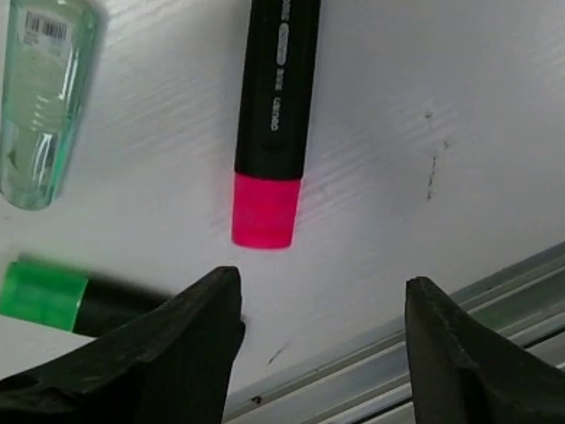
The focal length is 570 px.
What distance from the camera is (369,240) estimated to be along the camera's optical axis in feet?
0.839

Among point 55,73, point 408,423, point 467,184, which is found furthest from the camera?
point 408,423

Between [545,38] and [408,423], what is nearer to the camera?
[545,38]

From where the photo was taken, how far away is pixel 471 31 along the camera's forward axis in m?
0.214

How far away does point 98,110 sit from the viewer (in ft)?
0.746

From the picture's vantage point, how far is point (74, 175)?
24.0 centimetres

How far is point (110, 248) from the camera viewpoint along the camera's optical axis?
0.837 feet

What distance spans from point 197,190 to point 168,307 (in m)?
0.129

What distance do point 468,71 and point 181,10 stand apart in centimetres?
11.3

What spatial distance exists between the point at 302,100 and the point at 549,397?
0.164 meters

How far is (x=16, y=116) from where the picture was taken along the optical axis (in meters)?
0.216

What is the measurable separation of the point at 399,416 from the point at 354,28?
20.8cm

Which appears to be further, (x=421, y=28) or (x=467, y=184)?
(x=467, y=184)

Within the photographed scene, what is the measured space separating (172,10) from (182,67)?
0.020 meters

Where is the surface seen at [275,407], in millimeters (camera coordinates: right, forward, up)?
(-4, 317, -109)

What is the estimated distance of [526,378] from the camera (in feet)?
0.249

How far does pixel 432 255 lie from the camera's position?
0.854 ft

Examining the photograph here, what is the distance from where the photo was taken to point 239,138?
0.723 feet

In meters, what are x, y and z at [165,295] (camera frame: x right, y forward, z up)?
(-0.053, 0.267, -0.039)

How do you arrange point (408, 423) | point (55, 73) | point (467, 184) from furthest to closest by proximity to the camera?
point (408, 423) → point (467, 184) → point (55, 73)

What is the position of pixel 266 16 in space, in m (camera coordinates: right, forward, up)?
(-0.005, 0.200, 0.068)

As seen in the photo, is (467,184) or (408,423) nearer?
(467,184)

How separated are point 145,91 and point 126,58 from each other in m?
0.014
